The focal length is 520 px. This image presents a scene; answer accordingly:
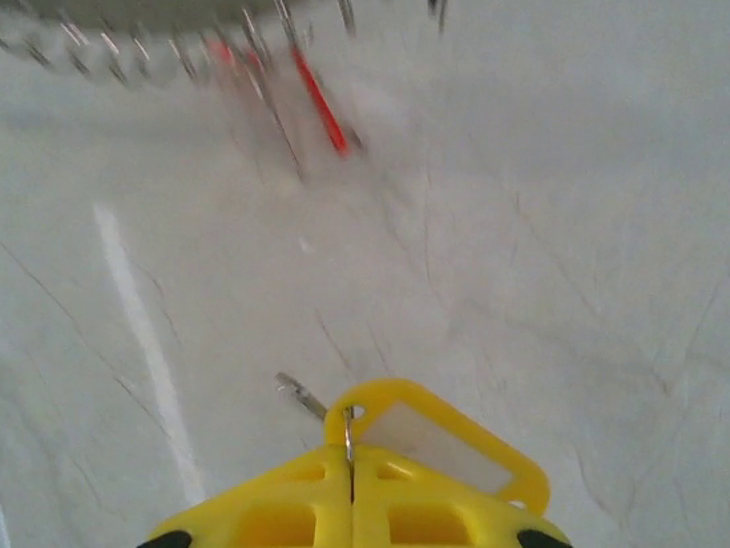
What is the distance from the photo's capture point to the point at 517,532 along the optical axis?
6.3 centimetres

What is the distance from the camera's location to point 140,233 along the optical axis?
9.18 inches

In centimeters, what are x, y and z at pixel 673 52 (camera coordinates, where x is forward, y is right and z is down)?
(24.2, 14.0, -10.1)

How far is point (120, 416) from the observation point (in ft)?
0.722

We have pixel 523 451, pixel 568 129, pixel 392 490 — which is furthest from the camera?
pixel 568 129

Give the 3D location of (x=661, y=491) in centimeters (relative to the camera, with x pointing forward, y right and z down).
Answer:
(21.2, 11.9, 8.7)

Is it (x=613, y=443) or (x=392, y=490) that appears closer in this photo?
(x=392, y=490)

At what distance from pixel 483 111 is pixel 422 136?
0.099ft

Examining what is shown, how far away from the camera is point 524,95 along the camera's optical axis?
24.0 cm

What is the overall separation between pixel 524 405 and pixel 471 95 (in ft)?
0.456

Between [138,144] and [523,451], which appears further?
[138,144]

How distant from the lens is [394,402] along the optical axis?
0.298 ft

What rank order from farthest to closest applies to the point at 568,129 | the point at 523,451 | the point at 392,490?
the point at 568,129 > the point at 523,451 > the point at 392,490

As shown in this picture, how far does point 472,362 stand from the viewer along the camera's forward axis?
0.726 ft

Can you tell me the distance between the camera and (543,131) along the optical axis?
0.778 feet

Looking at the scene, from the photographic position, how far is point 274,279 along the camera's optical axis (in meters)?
0.229

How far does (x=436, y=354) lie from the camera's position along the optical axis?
0.222m

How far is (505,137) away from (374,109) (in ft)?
0.199

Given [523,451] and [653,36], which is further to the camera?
[653,36]

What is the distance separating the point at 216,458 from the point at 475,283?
13.3 cm

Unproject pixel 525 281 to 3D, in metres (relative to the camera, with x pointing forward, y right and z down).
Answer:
(0.226, 0.069, 0.003)

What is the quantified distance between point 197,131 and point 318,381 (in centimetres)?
12.8

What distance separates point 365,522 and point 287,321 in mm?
164
